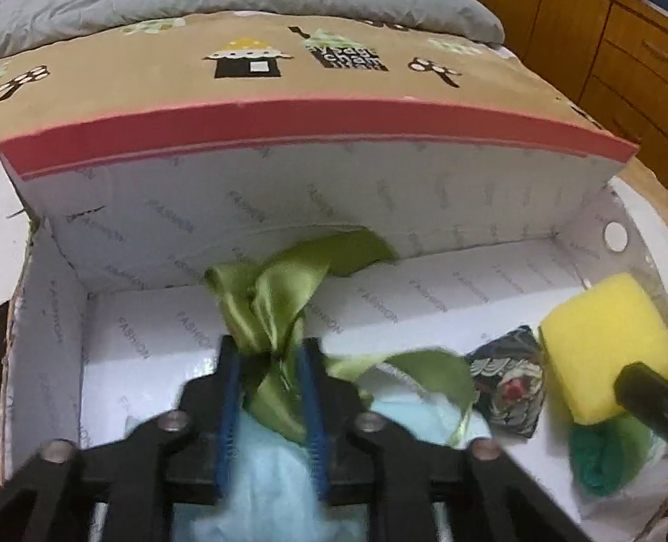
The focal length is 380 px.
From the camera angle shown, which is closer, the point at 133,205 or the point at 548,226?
the point at 133,205

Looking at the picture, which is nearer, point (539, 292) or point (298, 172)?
point (298, 172)

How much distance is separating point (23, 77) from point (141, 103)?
0.277 m

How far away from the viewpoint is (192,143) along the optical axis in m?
0.097

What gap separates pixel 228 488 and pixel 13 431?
0.198 ft

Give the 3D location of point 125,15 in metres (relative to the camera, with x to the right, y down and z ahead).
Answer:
(-0.366, -0.479, 0.506)

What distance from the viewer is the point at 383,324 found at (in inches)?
6.49

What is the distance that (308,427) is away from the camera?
3.56 inches

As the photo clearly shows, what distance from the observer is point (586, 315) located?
156 millimetres

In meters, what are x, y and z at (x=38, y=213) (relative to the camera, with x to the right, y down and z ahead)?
(-0.094, -0.018, 0.094)

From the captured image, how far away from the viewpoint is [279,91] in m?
0.350

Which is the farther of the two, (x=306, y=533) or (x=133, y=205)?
(x=133, y=205)

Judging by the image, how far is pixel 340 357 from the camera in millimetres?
140

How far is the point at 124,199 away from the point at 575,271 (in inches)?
9.68

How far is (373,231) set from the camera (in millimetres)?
162

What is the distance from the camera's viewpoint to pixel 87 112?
0.916 feet

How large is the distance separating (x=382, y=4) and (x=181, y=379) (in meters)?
0.810

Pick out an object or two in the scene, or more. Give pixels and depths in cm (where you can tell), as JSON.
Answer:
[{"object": "dark green cloth", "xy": [605, 454]}, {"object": "white box", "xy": [53, 317], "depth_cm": 10.5}, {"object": "sponge", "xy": [605, 342]}, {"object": "green satin ribbon bow", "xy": [282, 286], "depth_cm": 14.0}, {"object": "pale blue cloth", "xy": [264, 497], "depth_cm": 8.0}]
